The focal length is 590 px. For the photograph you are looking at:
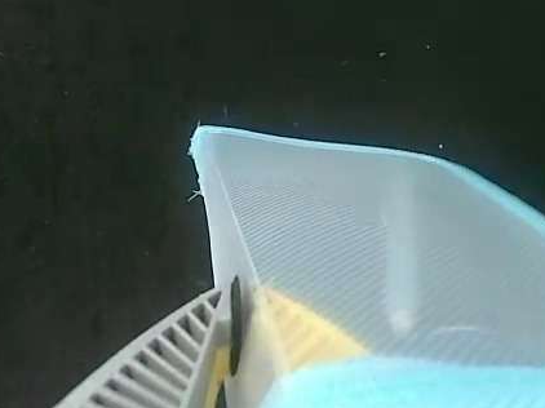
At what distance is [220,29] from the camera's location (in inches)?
13.62

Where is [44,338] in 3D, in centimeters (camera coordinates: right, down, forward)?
(-11.5, 6.8, 30.2)

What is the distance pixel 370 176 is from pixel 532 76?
116mm

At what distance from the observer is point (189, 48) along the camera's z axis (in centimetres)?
34.4

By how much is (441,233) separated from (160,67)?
0.601ft

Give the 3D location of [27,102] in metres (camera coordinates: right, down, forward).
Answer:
(-0.137, -0.057, 0.340)

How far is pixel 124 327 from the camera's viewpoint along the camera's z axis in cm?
30.1

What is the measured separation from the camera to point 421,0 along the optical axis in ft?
1.128

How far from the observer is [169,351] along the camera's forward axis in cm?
11.5

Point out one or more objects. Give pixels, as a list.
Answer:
- pouch [416,265]

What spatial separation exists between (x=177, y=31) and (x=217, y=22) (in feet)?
0.078

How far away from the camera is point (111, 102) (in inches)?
13.26

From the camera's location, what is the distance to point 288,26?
344mm

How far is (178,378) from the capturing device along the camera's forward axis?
10.6cm

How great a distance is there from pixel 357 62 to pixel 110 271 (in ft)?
0.583
